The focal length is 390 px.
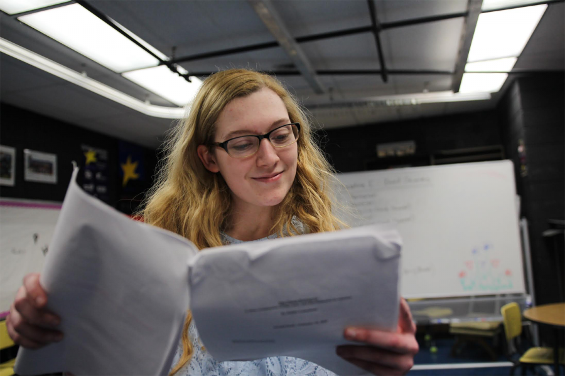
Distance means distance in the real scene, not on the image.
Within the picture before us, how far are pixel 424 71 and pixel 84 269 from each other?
4.01 meters

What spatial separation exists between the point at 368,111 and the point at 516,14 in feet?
8.42

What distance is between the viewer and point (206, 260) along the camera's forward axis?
0.51 m

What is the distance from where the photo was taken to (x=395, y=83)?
4.46 m

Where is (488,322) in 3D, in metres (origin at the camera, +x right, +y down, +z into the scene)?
(2.15, 1.41, 4.10)

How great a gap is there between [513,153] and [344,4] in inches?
132

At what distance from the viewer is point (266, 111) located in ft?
3.11

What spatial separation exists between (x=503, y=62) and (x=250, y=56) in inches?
95.6

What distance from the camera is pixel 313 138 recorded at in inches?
58.9

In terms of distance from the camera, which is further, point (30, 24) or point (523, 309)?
point (523, 309)

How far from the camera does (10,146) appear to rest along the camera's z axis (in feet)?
13.2

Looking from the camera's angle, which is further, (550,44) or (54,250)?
(550,44)

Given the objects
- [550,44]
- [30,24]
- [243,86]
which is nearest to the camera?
[243,86]

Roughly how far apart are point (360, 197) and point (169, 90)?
2.28m

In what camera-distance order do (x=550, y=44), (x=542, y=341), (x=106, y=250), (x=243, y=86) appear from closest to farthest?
(x=106, y=250) < (x=243, y=86) < (x=550, y=44) < (x=542, y=341)

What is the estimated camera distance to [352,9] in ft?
9.50

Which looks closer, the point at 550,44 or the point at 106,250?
the point at 106,250

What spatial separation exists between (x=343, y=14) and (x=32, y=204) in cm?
354

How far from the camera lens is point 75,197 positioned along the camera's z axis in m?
0.49

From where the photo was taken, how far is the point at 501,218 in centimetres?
377

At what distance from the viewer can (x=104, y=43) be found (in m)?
2.97

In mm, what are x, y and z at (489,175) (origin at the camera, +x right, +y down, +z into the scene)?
(2038, -120, 3846)

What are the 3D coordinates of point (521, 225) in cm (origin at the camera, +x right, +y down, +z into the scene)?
(265, 42, 433)
